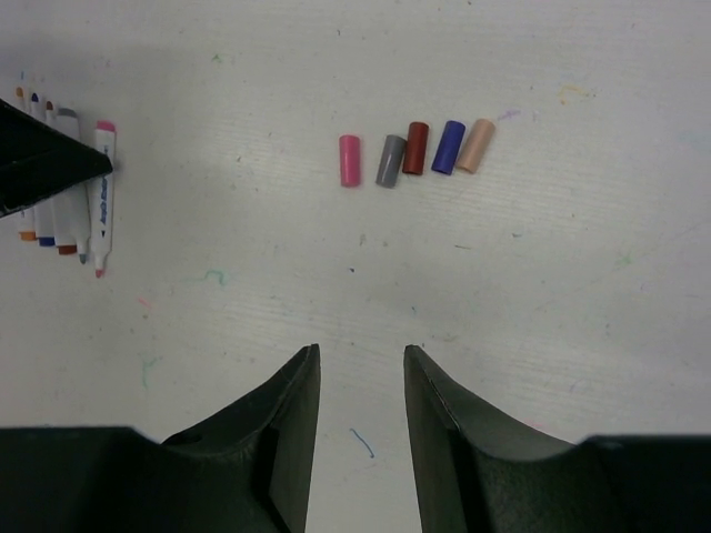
Need depth of the spot at pixel (618,36) from the camera. Answer in centimetres. Answer in JSON.
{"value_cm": 24.6}
What's the straight distance from the spot at pixel (651,88) over to the spot at pixel (237,71)? Answer in centimetres. Answer in JSON.
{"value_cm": 25.5}
Tell me how far it is between the spot at pixel (554,220) and the spot at pixel (36,254). Answer in centimetres. Answer in JSON.
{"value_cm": 37.4}
